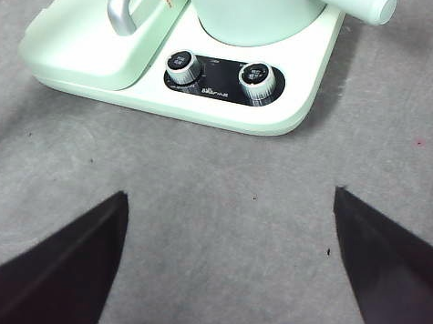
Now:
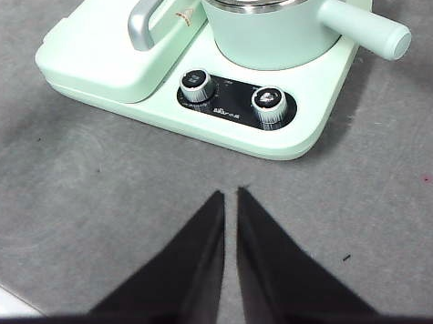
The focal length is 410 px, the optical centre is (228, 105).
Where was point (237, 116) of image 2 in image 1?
[226, 95]
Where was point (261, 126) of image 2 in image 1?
[250, 102]
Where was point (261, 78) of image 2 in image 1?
[247, 55]
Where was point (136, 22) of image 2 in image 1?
[115, 6]
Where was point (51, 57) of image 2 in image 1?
[34, 51]
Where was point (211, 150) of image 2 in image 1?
[204, 131]
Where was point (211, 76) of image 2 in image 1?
[196, 57]
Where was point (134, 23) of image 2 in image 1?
[114, 7]
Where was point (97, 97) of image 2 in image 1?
[84, 87]
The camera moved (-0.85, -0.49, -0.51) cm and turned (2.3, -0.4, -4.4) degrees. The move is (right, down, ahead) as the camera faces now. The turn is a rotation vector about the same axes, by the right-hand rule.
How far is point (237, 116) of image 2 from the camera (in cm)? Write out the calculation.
Same point in image 1: (226, 95)
Lens distortion: small
Without the rotation = (226, 95) rotated by (-2.3, 0.4, 4.4) degrees = (229, 111)
Parallax in x = 229 − 237 = -8 px, too small to triangulate
Depth by eye ≈ 41.1 cm
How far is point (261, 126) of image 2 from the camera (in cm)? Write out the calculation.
Same point in image 1: (250, 102)
Lens distortion: small
Without the rotation = (250, 102) rotated by (-2.3, 0.4, 4.4) degrees = (252, 120)
Parallax in x = 252 − 261 = -9 px, too small to triangulate
Depth by eye ≈ 39.7 cm
